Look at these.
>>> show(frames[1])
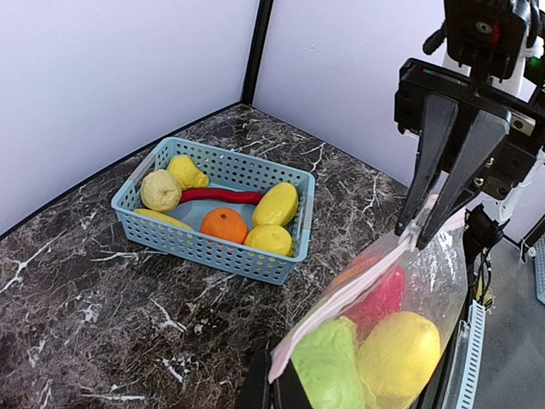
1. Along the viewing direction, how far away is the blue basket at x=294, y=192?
about 52.2 cm
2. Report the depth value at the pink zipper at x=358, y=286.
about 10.8 cm
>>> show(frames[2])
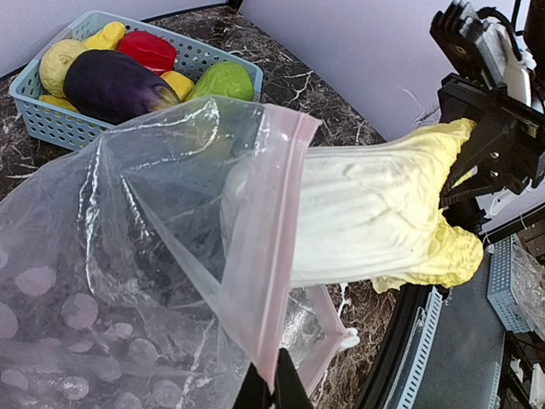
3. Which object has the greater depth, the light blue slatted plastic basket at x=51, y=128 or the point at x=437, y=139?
the light blue slatted plastic basket at x=51, y=128
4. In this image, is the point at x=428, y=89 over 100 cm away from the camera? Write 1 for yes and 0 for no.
0
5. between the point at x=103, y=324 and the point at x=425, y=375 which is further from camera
the point at x=425, y=375
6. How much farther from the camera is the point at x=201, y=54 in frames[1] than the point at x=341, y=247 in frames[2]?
53.2 cm
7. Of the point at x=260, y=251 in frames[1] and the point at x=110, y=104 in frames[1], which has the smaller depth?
the point at x=260, y=251 in frames[1]
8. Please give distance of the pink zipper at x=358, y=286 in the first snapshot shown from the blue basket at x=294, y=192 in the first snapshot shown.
about 41.9 cm
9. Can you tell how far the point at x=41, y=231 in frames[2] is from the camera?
about 24.5 cm
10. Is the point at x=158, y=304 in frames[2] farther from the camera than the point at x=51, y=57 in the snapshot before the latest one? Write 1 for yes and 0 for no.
0
